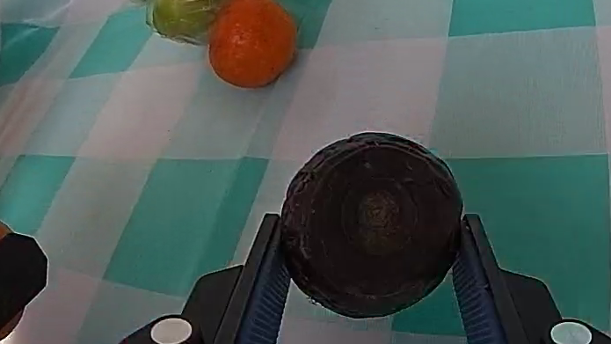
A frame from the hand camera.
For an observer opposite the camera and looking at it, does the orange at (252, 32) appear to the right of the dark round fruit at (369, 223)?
yes
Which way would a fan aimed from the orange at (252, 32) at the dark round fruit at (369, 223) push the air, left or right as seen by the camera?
right
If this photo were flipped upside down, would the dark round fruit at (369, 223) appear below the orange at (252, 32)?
no
